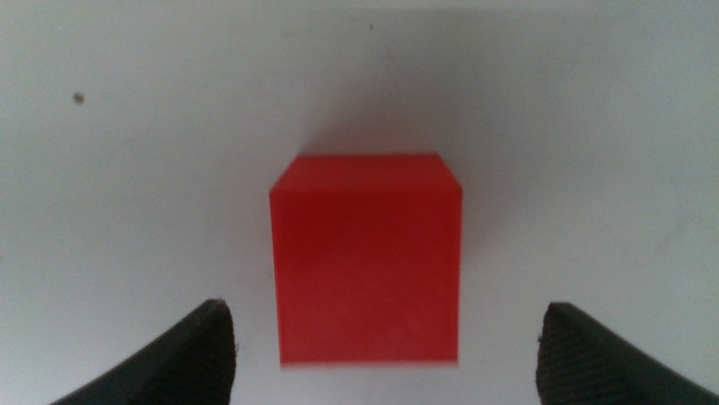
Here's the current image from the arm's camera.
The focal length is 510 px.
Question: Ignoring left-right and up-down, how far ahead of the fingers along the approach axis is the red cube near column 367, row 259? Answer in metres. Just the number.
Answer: 0.025

